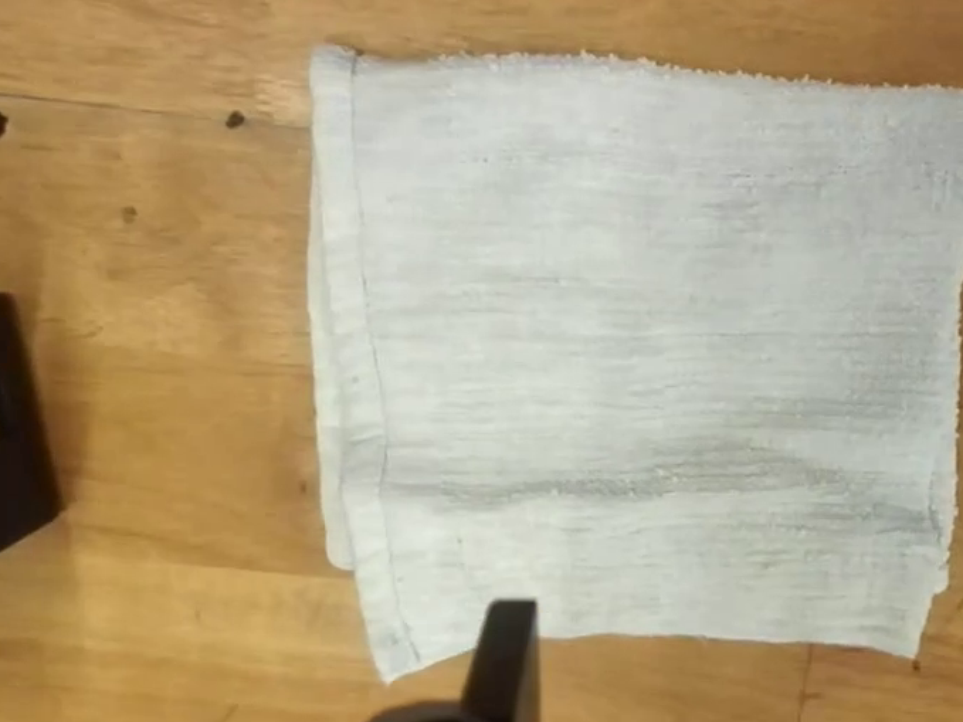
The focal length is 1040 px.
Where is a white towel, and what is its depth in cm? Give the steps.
Location: (641, 248)
Edge pixels: (315, 362), (958, 380)
Size in the image = √((958 − 315)² + (380 − 362)²) = 643 px
Real size ≈ 22.1 cm
Depth = focal length × real size / size in the image = 1040 × 22.1 / 643 = 35.7 cm
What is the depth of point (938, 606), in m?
0.39
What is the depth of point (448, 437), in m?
0.36
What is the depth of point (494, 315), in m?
0.35
